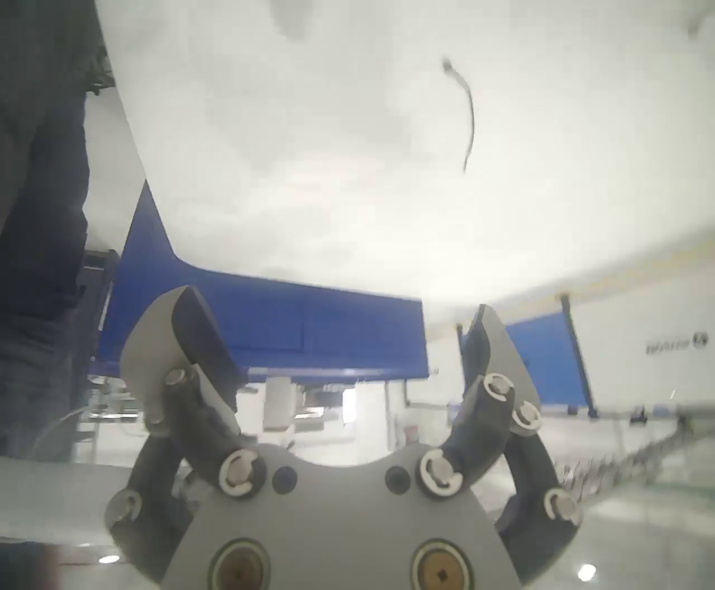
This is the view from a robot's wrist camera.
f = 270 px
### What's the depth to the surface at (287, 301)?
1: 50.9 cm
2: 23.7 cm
1

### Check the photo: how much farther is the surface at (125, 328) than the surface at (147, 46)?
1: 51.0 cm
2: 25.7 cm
2

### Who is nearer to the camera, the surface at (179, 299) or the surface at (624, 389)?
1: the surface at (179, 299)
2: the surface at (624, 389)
1

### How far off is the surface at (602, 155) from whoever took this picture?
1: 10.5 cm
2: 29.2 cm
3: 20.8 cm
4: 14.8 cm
3

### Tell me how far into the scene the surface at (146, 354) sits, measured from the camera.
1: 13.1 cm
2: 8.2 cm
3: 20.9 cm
2

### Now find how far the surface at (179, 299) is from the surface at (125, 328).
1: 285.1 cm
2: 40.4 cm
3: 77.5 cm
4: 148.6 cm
2

